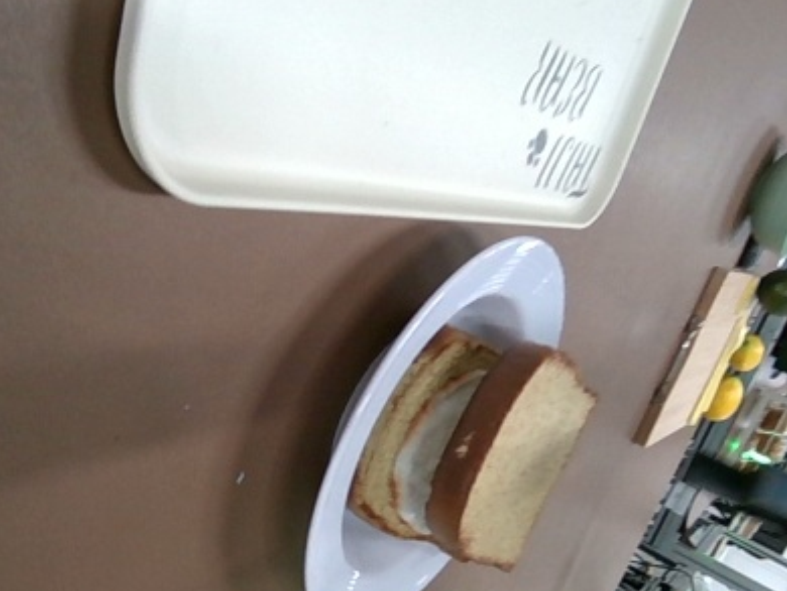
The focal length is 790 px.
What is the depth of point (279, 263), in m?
0.281
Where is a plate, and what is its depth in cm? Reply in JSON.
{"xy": [364, 575], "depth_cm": 40.2}
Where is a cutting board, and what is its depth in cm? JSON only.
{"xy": [713, 333], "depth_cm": 101.0}
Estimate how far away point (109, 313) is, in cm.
23.0
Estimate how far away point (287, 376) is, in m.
0.318
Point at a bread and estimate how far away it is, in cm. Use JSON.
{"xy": [515, 434], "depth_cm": 34.3}
